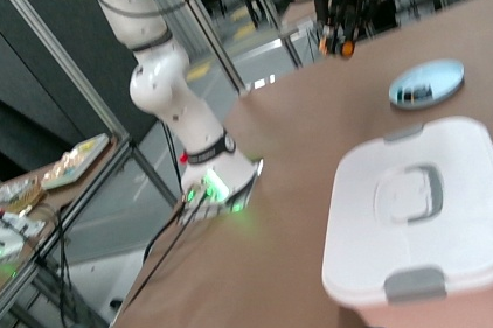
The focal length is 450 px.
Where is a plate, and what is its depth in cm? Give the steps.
Pixel: (429, 83)
Endpoints: (389, 97), (463, 72)
Span in the image = sqrt((463 - 389)^2 + (97 - 72)^2) = 78 px
True span: about 18.2 cm
Distance = focal length * true span / span in the image = 450 * 18.2 / 78 = 105.0 cm
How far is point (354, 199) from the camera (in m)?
0.661
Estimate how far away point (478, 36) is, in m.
1.209
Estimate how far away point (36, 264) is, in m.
1.516
